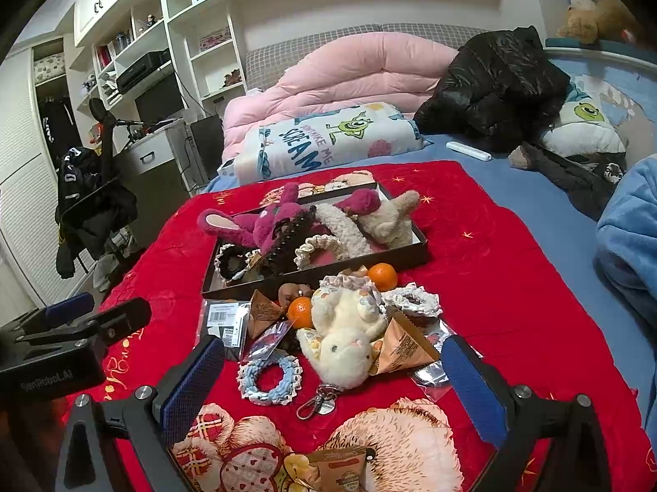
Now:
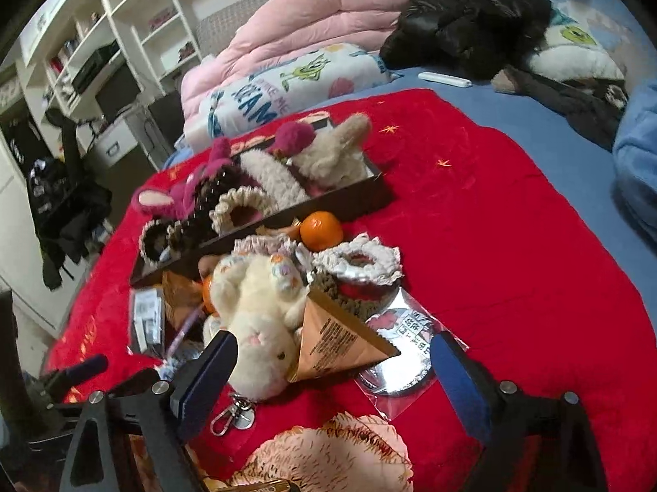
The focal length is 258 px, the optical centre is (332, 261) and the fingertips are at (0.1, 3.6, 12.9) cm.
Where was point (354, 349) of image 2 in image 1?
[416, 353]
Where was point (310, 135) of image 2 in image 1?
[377, 202]
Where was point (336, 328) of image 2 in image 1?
[408, 339]
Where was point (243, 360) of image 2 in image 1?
[347, 357]
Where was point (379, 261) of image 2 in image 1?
[428, 301]
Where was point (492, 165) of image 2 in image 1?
[504, 238]
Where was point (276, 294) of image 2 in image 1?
[363, 316]
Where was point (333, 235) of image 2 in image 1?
[391, 281]
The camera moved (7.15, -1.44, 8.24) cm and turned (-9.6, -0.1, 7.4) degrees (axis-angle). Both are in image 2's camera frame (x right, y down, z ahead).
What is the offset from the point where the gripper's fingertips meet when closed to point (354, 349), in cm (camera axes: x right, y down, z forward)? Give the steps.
In image 1: (416, 353)
Lens distortion: too large to triangulate
Depth by eye ≈ 14.0 cm
Right of the camera = (x − centre x) × depth / focal length = (354 − 332) × 14.0 / 258 = 1.2 cm
Down from the camera = (y − centre y) × depth / focal length = (349 − 261) × 14.0 / 258 = 4.8 cm
Offset = (right, down, depth) − fingertips = (1.2, 4.8, 14.0) − (0.1, 3.6, 12.9) = (1.1, 1.2, 1.1) cm
Would the fingertips close on that exact spot? maybe
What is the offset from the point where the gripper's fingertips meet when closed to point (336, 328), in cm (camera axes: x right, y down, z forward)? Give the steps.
In image 1: (408, 339)
Lens distortion: too large to triangulate
Depth by eye ≈ 14.0 cm
Right of the camera = (x − centre x) × depth / focal length = (336 − 332) × 14.0 / 258 = 0.2 cm
Down from the camera = (y − centre y) × depth / focal length = (328 − 261) × 14.0 / 258 = 3.6 cm
Offset = (right, down, depth) − fingertips = (0.2, 3.6, 14.0) − (0.1, 3.6, 12.9) = (0.1, 0.0, 1.1) cm
Would the fingertips close on that exact spot? maybe
